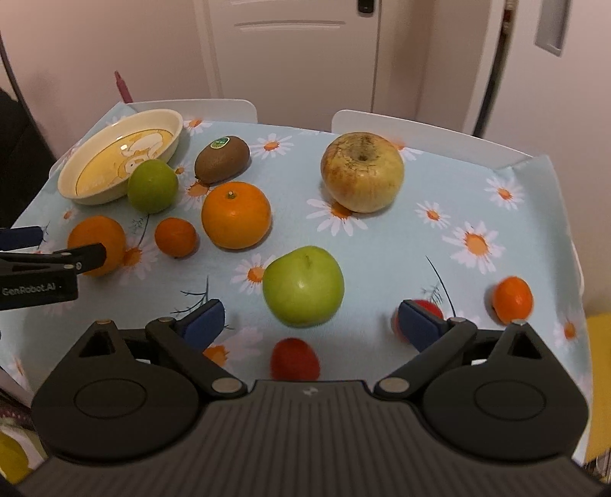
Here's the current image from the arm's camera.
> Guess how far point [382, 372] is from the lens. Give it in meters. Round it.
0.17 m.
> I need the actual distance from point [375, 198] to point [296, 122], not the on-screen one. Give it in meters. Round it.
1.22 m.
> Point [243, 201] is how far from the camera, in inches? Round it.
8 in.
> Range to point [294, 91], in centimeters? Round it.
118 cm.
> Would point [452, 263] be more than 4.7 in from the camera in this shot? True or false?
True.
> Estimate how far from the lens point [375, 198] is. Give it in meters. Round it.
0.22 m.
